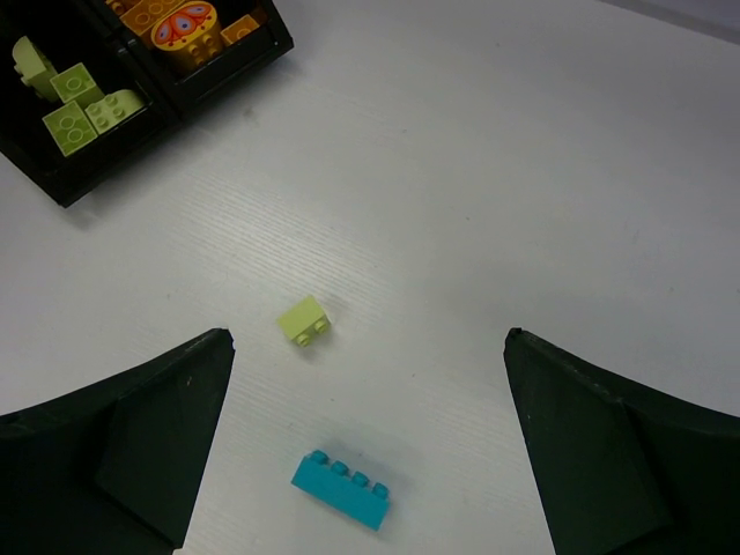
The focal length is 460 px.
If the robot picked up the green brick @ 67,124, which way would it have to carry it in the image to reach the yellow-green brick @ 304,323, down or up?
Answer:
down
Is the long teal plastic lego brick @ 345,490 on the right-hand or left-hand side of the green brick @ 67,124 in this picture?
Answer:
right
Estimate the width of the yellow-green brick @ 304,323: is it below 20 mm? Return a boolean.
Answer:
False
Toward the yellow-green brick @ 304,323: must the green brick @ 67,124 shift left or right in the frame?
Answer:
right
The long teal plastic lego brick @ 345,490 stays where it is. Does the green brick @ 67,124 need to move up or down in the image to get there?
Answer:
down
